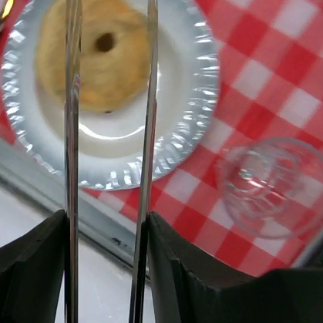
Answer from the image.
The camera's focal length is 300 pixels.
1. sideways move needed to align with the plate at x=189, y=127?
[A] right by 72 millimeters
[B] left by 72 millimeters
[A]
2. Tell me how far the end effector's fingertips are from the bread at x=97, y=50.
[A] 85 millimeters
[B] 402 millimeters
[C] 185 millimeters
[C]
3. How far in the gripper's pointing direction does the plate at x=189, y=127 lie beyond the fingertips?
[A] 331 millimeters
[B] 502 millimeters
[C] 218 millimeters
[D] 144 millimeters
[D]
